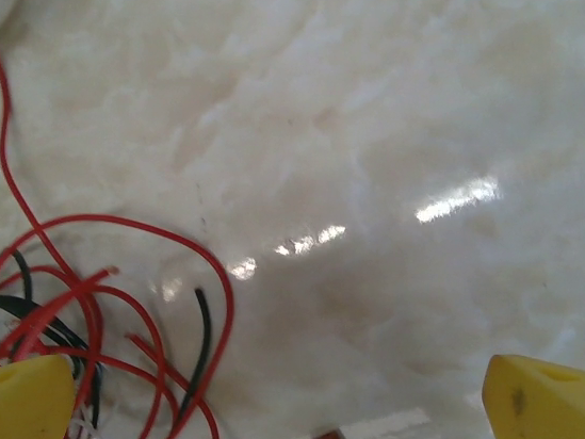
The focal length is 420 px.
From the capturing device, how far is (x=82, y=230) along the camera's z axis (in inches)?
8.15

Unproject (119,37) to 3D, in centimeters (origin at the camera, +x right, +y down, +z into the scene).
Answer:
(-8.6, -9.0, 20.3)

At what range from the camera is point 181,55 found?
0.198 m

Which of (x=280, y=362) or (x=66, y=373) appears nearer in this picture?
(x=66, y=373)

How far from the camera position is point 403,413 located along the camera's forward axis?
0.597ft

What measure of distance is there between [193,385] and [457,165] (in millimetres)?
154

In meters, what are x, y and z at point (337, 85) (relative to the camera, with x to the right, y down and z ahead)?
(0.020, -0.059, 0.186)

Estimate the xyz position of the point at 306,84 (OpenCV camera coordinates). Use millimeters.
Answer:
(6, -61, 188)

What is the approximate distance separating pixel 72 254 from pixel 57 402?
0.454 feet

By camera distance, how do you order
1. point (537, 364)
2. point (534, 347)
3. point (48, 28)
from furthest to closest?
point (48, 28) → point (534, 347) → point (537, 364)

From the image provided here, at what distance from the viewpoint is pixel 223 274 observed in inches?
7.63

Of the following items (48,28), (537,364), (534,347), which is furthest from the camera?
(48,28)

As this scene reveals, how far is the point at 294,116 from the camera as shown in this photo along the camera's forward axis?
0.189m

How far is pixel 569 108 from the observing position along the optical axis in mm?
171

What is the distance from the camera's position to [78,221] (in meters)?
0.206

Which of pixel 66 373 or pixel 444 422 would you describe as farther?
pixel 444 422

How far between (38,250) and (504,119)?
0.752ft

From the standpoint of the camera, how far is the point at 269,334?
191mm

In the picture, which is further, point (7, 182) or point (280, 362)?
point (7, 182)

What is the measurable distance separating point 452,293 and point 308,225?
0.221ft

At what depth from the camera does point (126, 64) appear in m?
0.203

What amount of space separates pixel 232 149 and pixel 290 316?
0.266 feet

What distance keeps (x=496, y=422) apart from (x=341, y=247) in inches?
4.01
